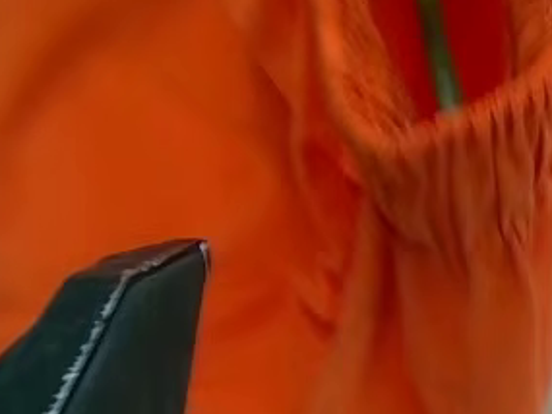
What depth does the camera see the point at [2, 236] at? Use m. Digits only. 0.244
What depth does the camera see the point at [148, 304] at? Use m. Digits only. 0.082
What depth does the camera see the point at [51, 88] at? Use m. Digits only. 0.263
